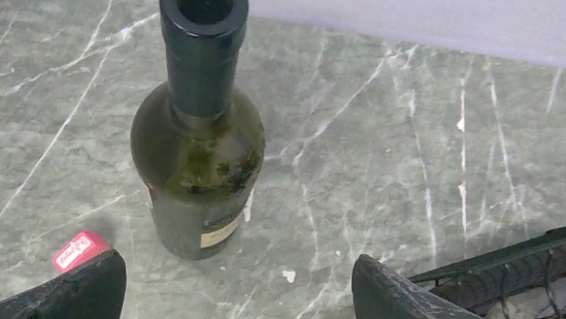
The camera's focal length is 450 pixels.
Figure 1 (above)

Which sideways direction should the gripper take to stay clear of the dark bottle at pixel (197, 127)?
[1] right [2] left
[1] right
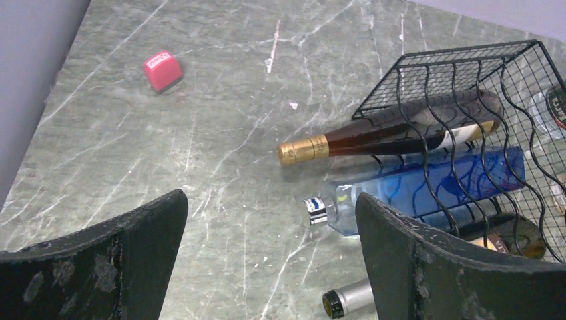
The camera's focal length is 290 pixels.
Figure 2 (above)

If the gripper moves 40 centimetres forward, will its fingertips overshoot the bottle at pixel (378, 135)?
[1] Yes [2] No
[1] Yes
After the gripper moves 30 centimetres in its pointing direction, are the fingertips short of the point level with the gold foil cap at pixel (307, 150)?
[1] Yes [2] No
[2] No
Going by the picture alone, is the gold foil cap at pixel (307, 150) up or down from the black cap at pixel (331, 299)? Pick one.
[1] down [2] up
[2] up
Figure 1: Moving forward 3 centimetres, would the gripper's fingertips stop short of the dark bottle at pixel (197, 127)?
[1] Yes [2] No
[1] Yes
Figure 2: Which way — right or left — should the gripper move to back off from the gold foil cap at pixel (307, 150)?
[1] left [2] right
[1] left
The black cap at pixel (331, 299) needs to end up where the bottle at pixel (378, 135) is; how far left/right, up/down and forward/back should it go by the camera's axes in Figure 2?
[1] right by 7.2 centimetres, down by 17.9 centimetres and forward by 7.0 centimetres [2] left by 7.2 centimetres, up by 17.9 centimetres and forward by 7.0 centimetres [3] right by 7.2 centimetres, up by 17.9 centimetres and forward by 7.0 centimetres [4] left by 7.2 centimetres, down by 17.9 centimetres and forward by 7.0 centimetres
[3] right by 7.2 centimetres, up by 17.9 centimetres and forward by 7.0 centimetres
